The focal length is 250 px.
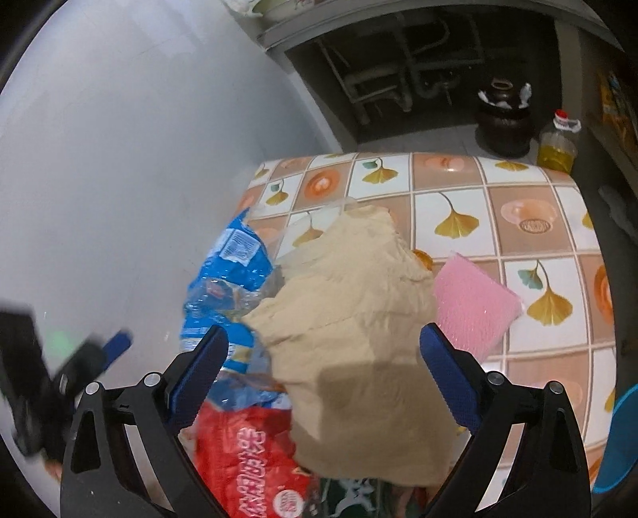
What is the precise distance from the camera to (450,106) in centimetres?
96.7

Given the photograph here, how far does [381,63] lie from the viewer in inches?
35.96

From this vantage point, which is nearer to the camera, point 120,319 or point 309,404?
point 309,404

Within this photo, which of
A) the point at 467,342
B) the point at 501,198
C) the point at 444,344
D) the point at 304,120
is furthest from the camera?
the point at 304,120

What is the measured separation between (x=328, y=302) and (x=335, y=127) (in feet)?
3.397

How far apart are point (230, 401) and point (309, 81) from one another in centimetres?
104.0

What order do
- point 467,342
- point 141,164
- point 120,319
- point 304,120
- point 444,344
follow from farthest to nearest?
point 304,120, point 141,164, point 120,319, point 467,342, point 444,344

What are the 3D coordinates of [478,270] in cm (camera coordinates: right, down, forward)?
(13.6, 0.7, 19.1)

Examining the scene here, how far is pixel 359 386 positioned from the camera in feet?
0.377

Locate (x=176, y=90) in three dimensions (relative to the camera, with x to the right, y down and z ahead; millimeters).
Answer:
(-321, -369, 354)

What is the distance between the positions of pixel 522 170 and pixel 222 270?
361 mm

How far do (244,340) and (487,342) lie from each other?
18.6cm

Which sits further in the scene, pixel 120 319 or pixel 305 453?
pixel 120 319

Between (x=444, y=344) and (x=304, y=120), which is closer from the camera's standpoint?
(x=444, y=344)

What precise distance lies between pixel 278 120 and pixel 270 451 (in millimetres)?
812

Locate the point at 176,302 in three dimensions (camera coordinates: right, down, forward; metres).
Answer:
(-0.268, 0.071, 0.379)

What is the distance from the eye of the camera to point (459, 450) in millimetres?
134

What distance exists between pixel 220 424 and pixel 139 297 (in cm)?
27.2

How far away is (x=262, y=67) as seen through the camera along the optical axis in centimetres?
59.9

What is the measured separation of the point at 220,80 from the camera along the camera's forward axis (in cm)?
46.0

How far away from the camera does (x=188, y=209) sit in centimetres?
41.2

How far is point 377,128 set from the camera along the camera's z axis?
121.2 centimetres

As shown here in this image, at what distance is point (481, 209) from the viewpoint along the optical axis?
0.237 m
